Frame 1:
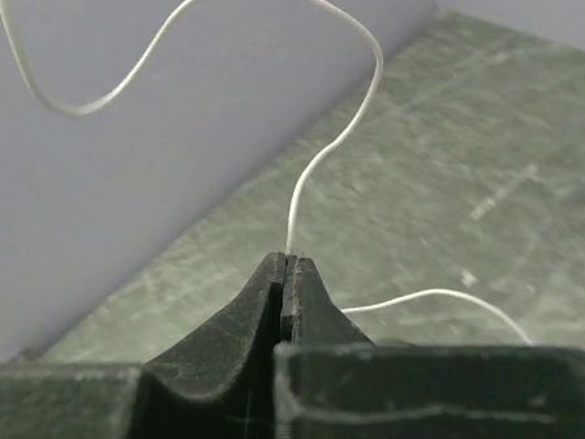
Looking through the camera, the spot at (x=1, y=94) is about 22.3 inches away.
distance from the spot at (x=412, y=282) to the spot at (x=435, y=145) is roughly 6.7 inches
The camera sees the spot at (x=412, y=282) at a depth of 20.0 inches.
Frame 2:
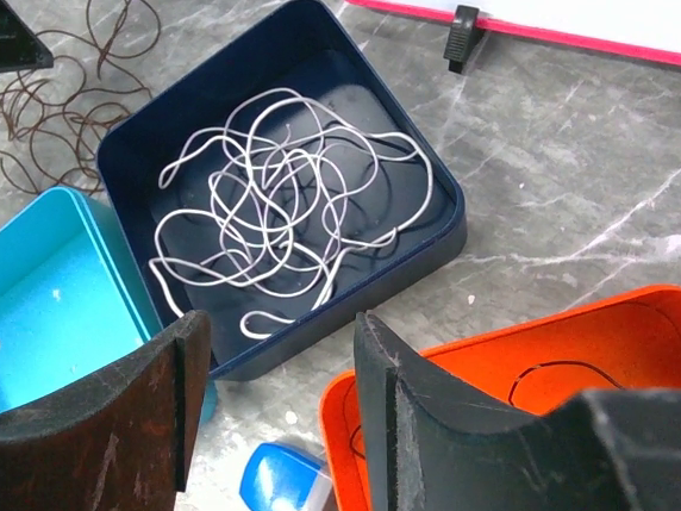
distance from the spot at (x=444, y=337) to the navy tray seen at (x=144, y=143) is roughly 9.6 inches
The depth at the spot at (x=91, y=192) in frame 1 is 26.1 inches.
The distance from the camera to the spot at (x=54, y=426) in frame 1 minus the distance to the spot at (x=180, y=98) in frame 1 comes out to -24.6 inches.
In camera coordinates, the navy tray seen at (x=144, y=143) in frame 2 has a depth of 14.2 inches.
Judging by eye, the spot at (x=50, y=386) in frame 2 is 14.4 inches from the camera.
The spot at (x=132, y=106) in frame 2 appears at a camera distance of 16.3 inches.
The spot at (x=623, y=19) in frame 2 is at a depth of 11.2 inches.
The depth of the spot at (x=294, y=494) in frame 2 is 11.3 inches.
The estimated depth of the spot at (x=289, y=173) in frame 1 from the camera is 27.3 inches.
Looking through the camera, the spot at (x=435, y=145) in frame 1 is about 23.6 inches away.
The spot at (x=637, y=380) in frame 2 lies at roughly 10.9 inches from the camera.
